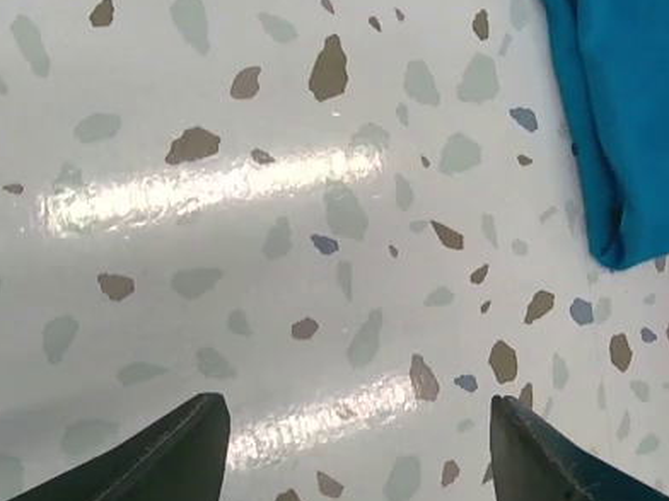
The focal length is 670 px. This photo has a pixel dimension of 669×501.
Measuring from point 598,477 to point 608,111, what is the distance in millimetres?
222

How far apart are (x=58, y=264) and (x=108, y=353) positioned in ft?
0.102

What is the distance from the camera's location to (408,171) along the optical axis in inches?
10.26

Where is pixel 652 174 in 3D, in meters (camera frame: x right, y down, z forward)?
(0.138, -0.033, 0.280)

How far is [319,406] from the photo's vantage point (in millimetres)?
243

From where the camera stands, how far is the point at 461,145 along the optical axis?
27.1 cm

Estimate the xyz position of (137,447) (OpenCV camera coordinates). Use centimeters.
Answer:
(-3.2, 3.2, 10.9)

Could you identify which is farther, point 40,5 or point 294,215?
point 294,215

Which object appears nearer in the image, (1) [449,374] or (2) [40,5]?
(2) [40,5]

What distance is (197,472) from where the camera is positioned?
0.406 ft

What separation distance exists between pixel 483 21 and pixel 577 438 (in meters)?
0.190

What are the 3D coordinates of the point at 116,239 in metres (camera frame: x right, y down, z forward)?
(-0.068, -0.003, 0.217)

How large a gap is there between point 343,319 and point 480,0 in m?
0.143

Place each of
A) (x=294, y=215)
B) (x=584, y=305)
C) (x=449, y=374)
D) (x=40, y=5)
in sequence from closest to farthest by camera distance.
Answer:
(x=40, y=5) < (x=294, y=215) < (x=449, y=374) < (x=584, y=305)

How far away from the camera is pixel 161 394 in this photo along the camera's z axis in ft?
0.725

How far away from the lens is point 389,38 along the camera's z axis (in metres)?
0.259

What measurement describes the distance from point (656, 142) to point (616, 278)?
2.58 inches

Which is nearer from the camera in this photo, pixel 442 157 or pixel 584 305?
pixel 442 157

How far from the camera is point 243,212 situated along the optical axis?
234 millimetres

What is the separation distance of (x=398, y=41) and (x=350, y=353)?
0.397 feet

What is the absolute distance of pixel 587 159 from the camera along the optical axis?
0.292 meters

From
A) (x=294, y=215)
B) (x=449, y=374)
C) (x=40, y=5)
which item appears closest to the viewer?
(x=40, y=5)

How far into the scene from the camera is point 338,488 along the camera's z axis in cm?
24.5
